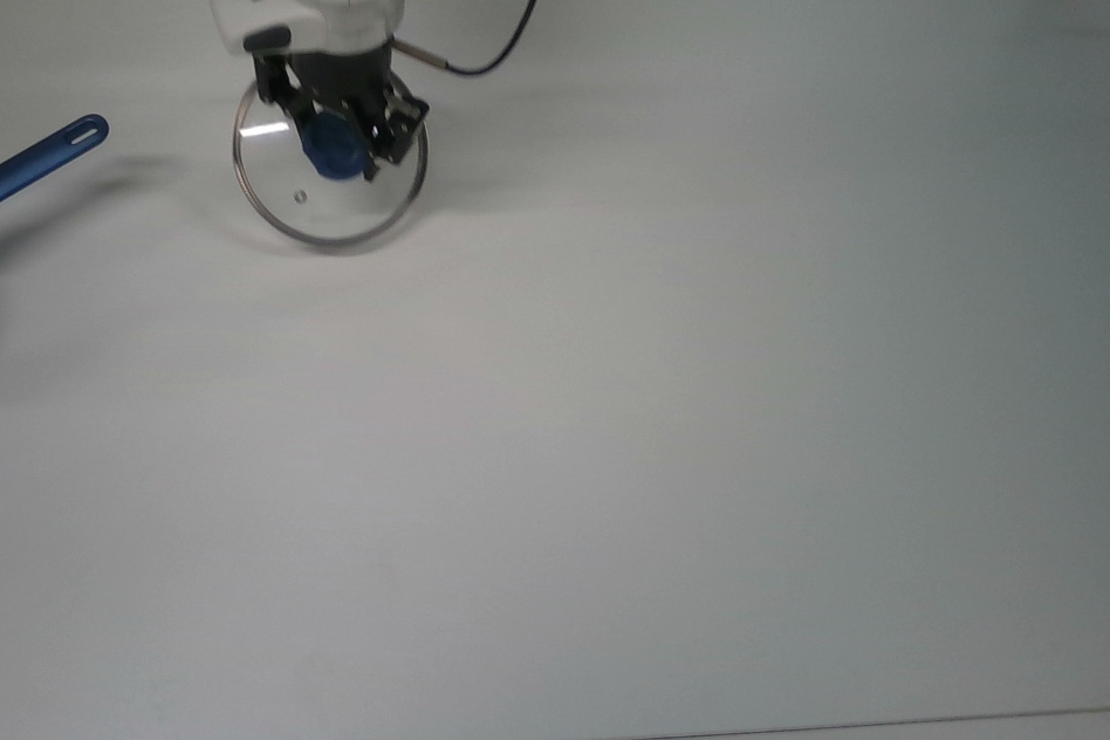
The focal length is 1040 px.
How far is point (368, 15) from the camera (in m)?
0.67
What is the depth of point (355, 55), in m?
0.71
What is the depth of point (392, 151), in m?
0.82
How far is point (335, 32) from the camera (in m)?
0.68
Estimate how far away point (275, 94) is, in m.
0.83
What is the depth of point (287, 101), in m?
0.84
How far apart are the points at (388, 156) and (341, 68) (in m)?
0.11
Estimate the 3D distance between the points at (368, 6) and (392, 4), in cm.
2.4
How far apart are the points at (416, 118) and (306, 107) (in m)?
0.09
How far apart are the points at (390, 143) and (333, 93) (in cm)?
7.6
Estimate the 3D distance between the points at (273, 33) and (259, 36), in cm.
0.9
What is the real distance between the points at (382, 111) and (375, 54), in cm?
9.7
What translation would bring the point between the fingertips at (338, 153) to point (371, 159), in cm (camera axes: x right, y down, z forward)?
3.0, 1.0, -3.4
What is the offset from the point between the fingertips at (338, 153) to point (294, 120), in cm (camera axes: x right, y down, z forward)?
-3.4, -2.4, -2.3
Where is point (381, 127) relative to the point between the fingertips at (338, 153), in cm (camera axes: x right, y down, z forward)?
3.8, -1.4, -4.7
